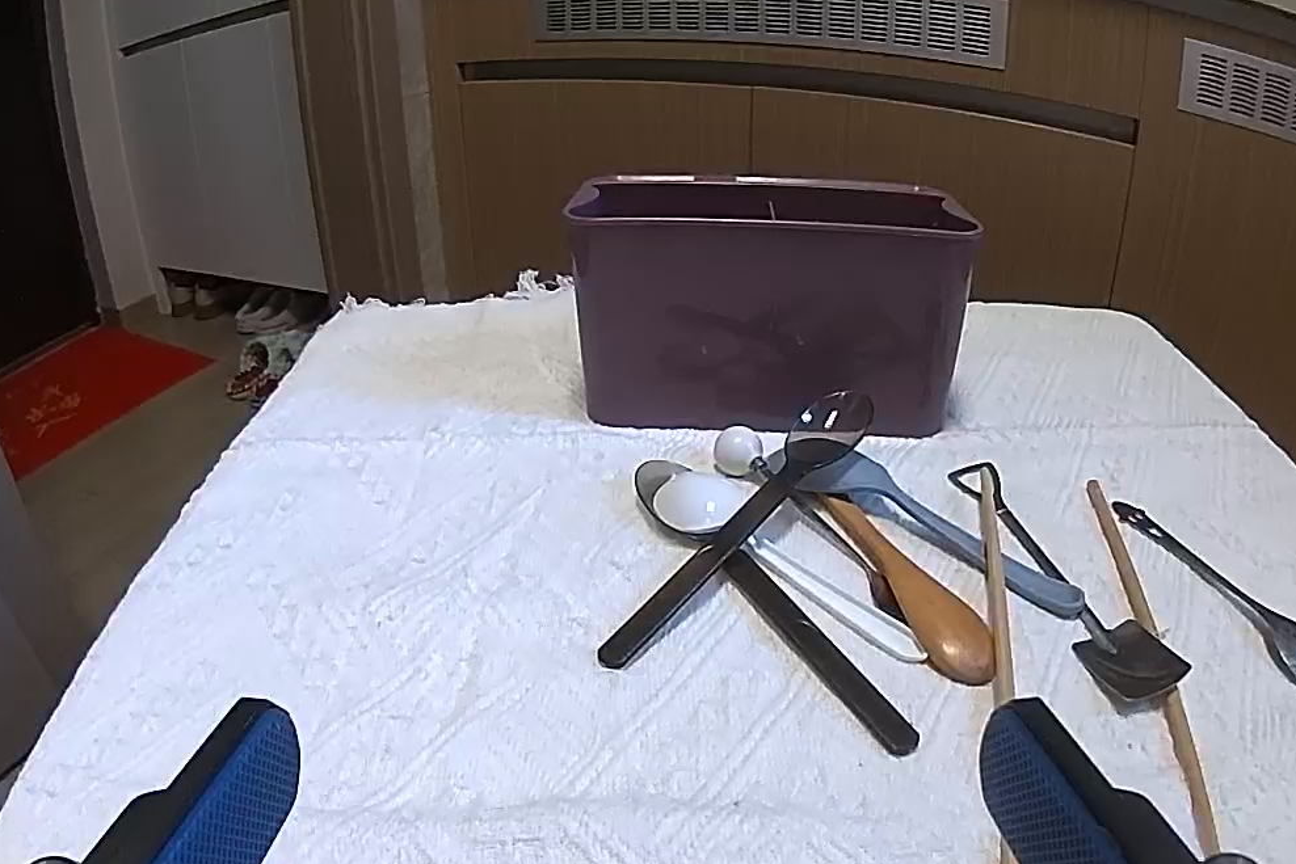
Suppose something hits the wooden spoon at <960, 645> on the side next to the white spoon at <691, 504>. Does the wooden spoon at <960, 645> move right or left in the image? Right.
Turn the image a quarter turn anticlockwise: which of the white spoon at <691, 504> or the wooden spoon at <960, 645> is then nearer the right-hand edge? The wooden spoon.
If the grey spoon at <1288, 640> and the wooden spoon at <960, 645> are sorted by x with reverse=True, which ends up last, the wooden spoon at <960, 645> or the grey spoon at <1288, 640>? The wooden spoon.
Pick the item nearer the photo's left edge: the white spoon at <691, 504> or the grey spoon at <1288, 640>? The white spoon.
